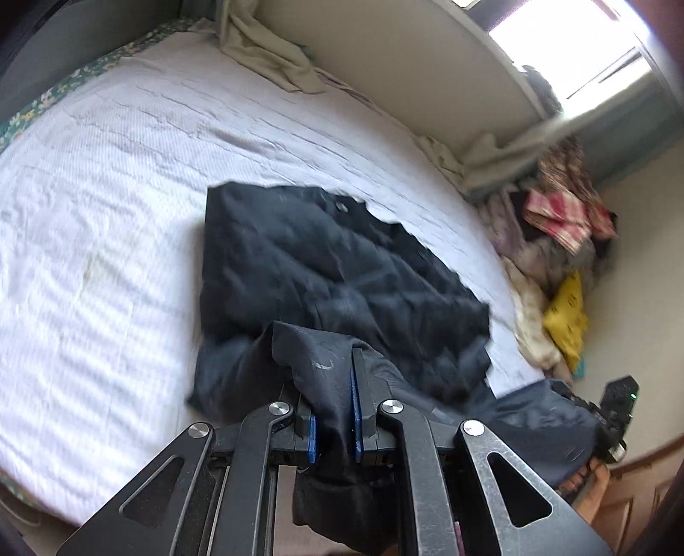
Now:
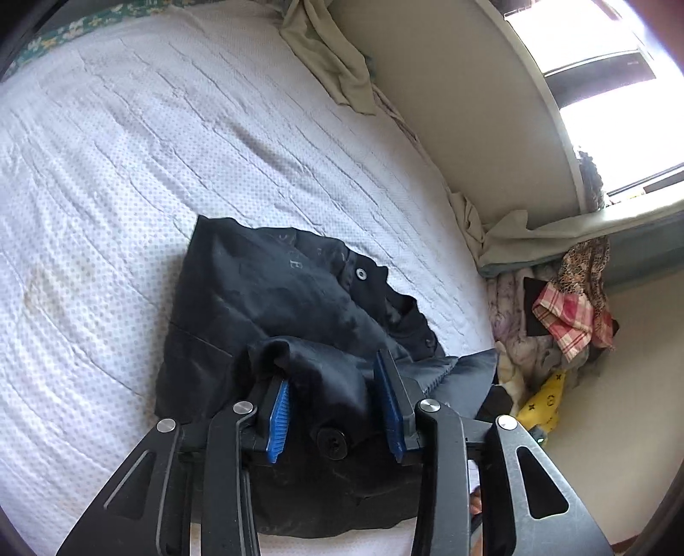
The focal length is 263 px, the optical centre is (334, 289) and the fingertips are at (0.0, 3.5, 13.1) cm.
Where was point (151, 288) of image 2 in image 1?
[185, 243]
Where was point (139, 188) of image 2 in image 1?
[157, 187]
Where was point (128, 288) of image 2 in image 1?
[168, 246]
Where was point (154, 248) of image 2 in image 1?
[181, 218]
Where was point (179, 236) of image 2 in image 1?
[196, 208]
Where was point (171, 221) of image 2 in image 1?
[188, 201]
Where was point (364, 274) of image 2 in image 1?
[345, 208]
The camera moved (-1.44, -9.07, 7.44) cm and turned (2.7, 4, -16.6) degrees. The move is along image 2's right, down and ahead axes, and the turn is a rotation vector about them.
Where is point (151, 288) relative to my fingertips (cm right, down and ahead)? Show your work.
In image 1: (185, 243)
Lens distortion: too large to triangulate
Estimated depth ≈ 18.9 cm
Right of the camera ≈ -15.8 cm
Down from the camera ≈ -0.1 cm
Offset = (right, down, depth) - fingertips = (-15.8, -0.1, 18.9) - (0.0, 3.5, 13.1) = (-15.8, -3.6, 5.8) cm
Between the fingers? no
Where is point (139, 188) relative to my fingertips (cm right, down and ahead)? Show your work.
In image 1: (157, 187)
Lens distortion: too large to triangulate
Estimated depth ≈ 19.6 cm
Right of the camera ≈ -19.5 cm
Down from the camera ≈ -10.1 cm
Offset = (right, down, depth) - fingertips = (-19.5, -10.1, 19.6) - (0.0, 3.5, 13.1) = (-19.5, -13.6, 6.5) cm
Between the fingers? no
